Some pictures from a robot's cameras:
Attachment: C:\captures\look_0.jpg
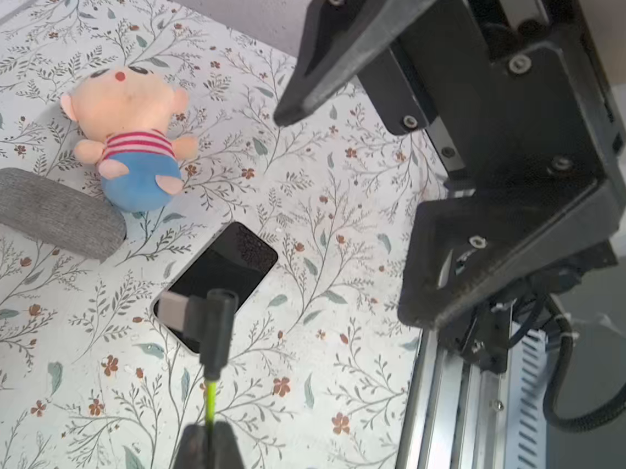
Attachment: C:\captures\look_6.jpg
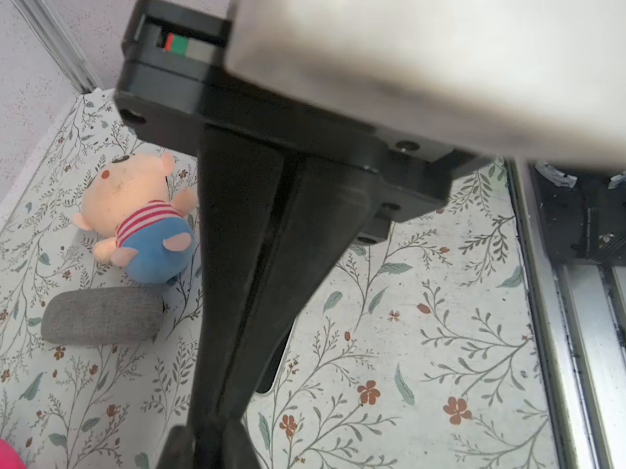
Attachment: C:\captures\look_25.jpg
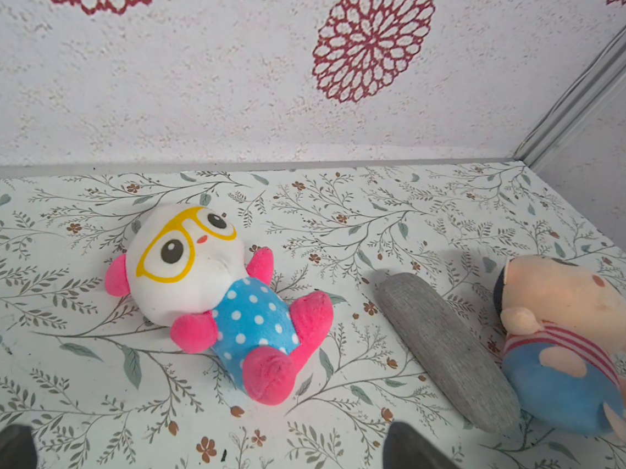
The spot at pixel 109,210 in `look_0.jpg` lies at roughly 354 mm from the camera.
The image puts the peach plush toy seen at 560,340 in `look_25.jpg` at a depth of 422 mm.
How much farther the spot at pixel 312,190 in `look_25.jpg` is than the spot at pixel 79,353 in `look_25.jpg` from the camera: 248 mm.
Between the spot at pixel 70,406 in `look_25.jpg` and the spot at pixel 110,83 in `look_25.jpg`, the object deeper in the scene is the spot at pixel 110,83 in `look_25.jpg`.
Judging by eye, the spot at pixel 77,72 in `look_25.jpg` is 356 mm from the camera.
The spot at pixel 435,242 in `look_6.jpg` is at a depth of 401 mm.
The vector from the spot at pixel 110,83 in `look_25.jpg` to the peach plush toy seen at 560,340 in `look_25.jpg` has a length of 525 mm.
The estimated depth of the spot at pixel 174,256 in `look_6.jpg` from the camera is 383 mm.
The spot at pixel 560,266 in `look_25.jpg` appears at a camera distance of 470 mm.
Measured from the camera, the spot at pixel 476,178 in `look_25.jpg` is 691 mm away.
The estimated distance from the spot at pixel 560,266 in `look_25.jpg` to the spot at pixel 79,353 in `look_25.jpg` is 493 mm.
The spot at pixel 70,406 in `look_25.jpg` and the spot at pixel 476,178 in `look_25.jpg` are 658 mm apart.
